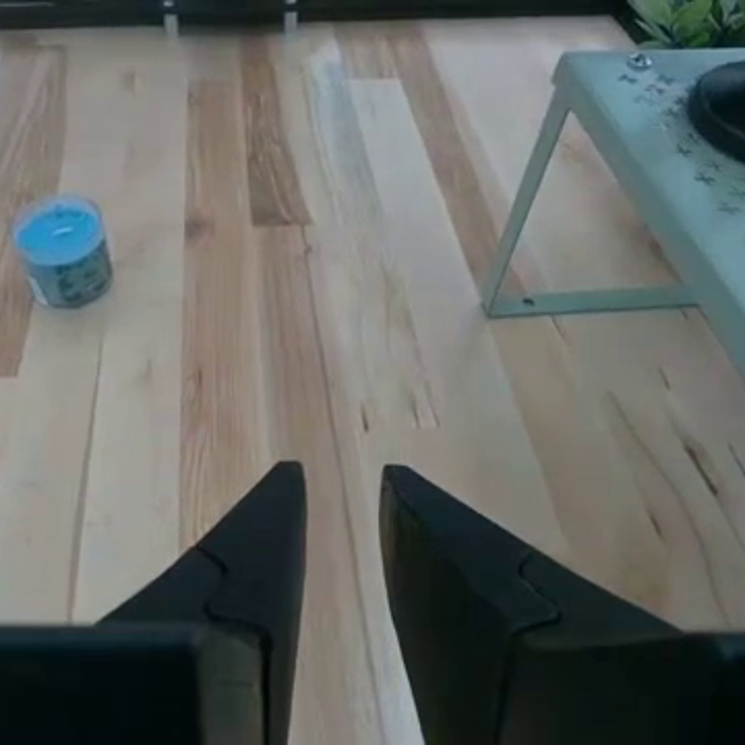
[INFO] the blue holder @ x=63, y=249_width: 4.6 cm.
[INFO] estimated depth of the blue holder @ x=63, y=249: 36.6 cm.
